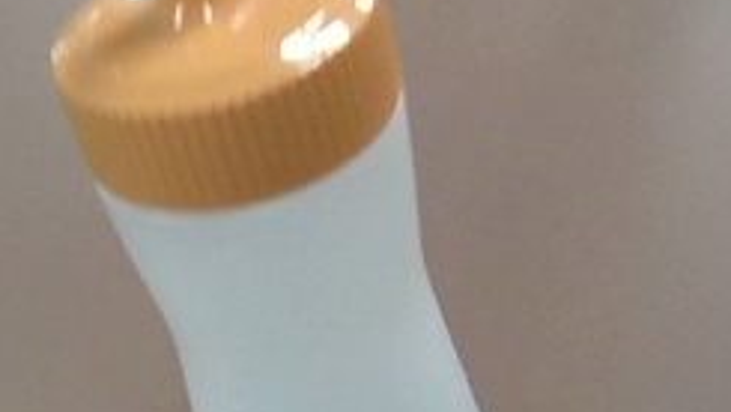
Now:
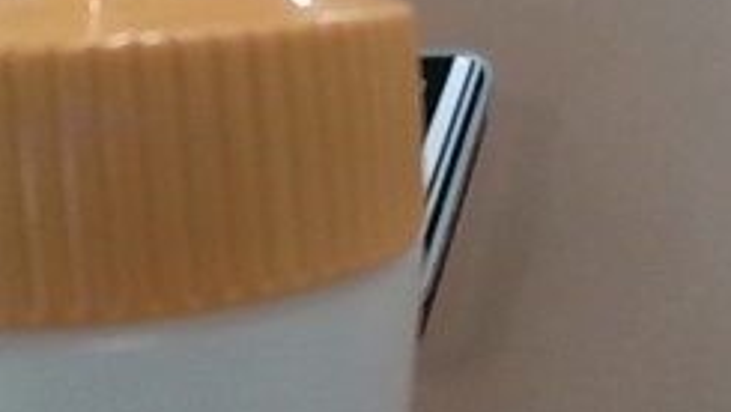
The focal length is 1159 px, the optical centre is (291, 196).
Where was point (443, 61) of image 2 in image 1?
out of view
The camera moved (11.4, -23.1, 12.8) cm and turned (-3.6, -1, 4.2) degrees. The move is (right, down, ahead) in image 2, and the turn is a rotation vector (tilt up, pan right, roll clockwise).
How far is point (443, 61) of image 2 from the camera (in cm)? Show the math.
Match in image 1: out of view, so can't triangulate
Depth by eye ≈ 47.1 cm
